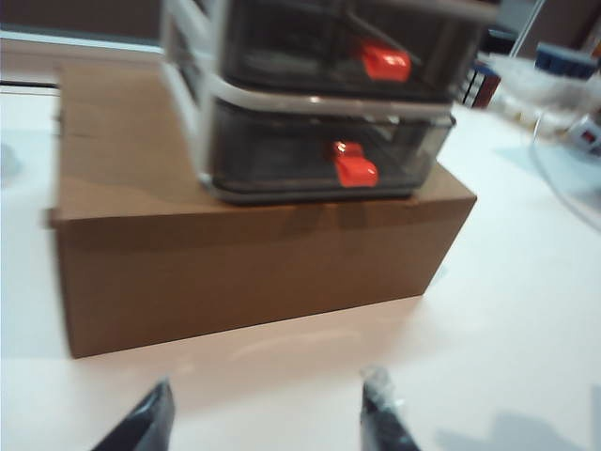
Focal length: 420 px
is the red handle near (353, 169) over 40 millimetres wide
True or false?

false

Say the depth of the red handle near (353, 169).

Approximately 22.0 centimetres.

